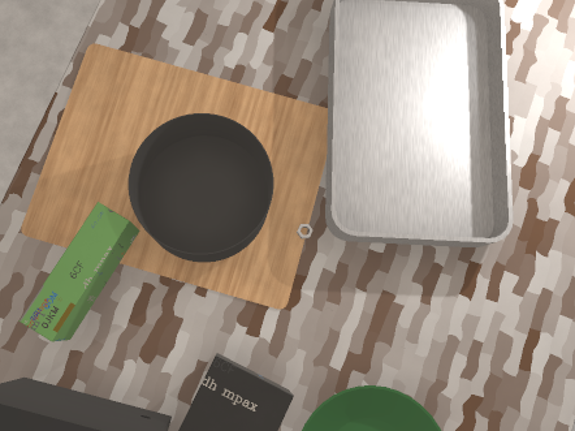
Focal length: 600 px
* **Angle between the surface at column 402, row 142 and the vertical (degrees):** 90
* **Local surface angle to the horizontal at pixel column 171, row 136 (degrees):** 89
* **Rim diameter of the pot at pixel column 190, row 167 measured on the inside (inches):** 6
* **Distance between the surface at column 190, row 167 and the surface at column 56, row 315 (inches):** 9
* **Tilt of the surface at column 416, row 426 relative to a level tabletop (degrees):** 34
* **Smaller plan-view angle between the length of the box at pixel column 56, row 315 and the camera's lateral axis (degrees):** 60
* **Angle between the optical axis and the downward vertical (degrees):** 11
